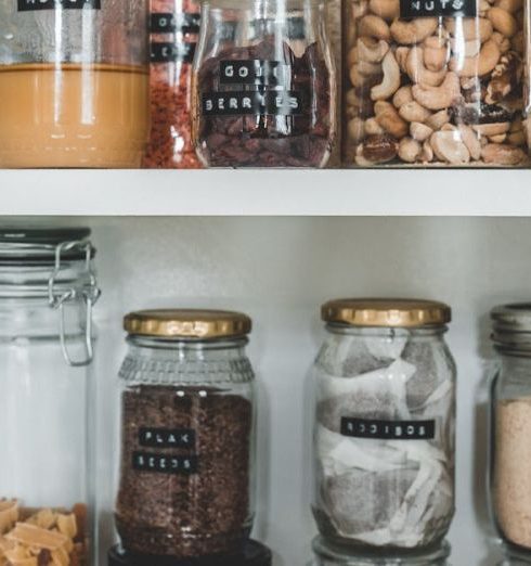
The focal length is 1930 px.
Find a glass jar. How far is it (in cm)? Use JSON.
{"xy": [385, 425], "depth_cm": 103.5}
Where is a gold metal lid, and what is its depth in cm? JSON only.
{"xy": [386, 312], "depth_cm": 104.0}
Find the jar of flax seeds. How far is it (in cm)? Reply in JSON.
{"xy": [185, 436], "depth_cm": 104.1}
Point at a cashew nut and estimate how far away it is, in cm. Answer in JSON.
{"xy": [388, 79], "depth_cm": 98.9}
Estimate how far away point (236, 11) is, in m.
0.991
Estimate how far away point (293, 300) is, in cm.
116.3
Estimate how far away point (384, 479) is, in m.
1.039
